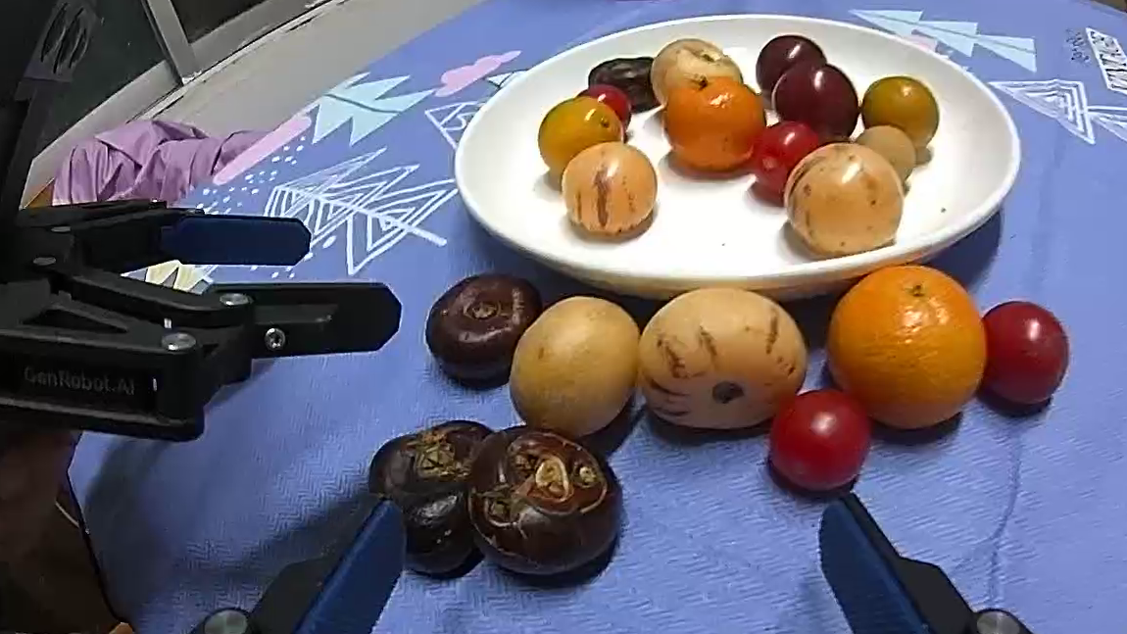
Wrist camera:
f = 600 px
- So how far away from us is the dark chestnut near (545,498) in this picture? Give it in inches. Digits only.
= 5.5
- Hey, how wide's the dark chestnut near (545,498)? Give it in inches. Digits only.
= 1.5
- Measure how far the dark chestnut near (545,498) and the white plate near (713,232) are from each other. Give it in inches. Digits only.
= 5.3
